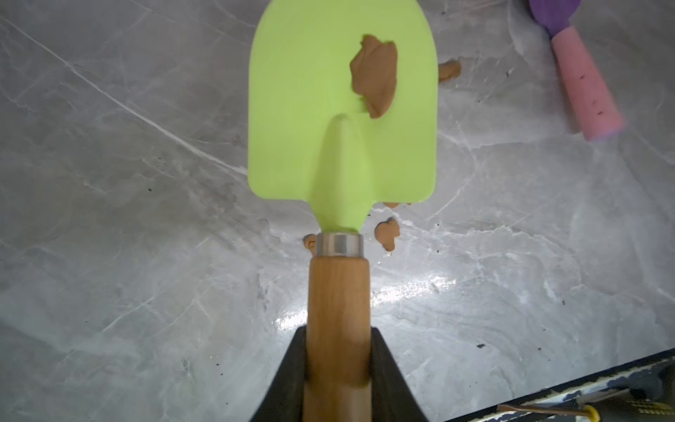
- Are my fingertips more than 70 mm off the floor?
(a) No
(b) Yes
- b
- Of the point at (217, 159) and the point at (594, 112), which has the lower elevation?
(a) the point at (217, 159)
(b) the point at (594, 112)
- a
